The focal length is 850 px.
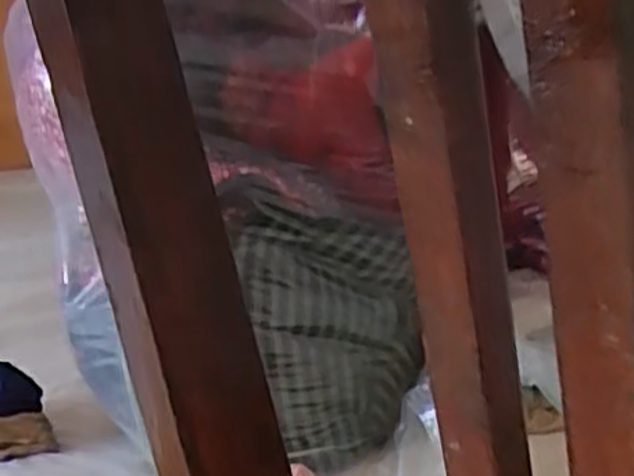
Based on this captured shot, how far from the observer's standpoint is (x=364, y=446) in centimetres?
66.7

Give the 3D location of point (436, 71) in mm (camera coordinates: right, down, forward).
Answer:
(19, -27, 136)

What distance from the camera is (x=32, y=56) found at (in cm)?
67.3

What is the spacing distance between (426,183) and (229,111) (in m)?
0.53

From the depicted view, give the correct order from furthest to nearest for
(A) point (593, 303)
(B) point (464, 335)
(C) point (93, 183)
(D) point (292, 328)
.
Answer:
(D) point (292, 328) > (C) point (93, 183) > (B) point (464, 335) > (A) point (593, 303)

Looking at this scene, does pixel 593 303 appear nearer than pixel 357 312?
Yes

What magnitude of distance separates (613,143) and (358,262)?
57.3 cm

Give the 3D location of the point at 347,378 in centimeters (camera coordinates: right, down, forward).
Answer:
(2.4, 11.0, 66.4)

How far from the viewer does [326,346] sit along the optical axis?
2.165ft

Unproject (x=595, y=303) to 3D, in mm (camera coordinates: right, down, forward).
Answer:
(42, 10, 127)

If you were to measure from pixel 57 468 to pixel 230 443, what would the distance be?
47.1cm

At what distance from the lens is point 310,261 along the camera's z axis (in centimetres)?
67.0

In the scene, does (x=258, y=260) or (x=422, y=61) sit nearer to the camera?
(x=422, y=61)

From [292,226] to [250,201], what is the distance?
0.04 meters

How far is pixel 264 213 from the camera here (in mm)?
656

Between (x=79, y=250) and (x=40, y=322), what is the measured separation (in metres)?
0.32

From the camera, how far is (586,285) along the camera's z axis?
0.13m

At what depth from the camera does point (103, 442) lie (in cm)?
75.6

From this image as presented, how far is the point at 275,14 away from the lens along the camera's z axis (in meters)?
0.68

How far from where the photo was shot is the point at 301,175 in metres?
0.67

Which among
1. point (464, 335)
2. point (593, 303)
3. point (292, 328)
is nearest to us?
point (593, 303)

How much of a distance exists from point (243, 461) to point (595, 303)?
203mm

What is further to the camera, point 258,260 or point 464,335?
point 258,260
